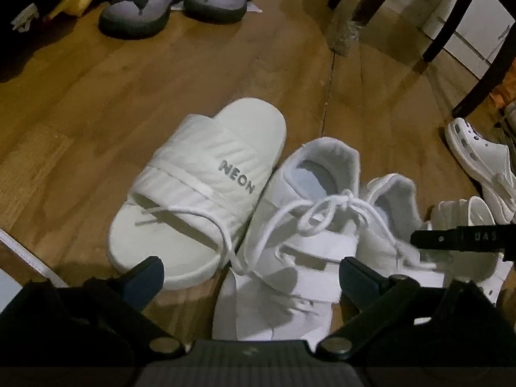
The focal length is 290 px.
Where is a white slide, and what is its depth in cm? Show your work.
Position in the image: (206, 180)
Edge pixels: (148, 162), (249, 217)
Size in the image = √((249 - 148)² + (217 - 162)²) = 115 px
True size ≈ 9.5 cm
Depth = focal length × true size / size in the image = 290 × 9.5 / 115 = 24.0 cm
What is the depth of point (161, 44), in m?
0.412
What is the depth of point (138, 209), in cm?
23.6
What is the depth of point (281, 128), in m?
0.342
